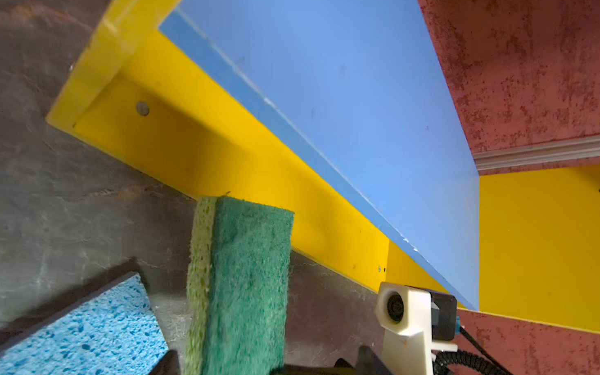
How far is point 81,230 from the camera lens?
0.16 meters

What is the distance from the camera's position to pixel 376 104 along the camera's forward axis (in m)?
0.18

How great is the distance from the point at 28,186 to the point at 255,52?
0.507ft

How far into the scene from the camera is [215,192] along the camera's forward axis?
9.28 inches

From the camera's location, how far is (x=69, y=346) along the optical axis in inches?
5.48

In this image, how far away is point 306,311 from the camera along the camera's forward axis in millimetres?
338

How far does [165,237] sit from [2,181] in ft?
0.33

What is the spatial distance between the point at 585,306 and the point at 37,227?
0.54m

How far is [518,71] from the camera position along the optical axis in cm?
53.8

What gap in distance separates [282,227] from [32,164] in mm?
152

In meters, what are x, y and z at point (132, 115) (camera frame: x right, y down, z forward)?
(-0.118, -0.047, 0.185)

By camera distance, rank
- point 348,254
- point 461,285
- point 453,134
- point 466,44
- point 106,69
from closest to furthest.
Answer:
point 106,69 < point 461,285 < point 453,134 < point 348,254 < point 466,44

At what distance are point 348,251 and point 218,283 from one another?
30.7 centimetres

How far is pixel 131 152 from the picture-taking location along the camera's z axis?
0.18 metres

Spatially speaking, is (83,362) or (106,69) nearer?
(106,69)

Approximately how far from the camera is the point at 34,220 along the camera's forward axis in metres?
0.14

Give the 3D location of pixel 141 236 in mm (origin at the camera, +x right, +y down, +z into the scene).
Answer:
(-118, 34, 192)

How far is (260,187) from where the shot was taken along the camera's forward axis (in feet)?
0.91

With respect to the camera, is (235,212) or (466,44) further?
(466,44)

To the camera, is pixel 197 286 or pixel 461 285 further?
pixel 461 285

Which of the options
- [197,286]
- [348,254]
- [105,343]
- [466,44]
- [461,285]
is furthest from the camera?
[466,44]

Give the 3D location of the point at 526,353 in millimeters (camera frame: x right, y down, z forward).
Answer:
(470, 327, 619)

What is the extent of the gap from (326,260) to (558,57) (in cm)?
48.9
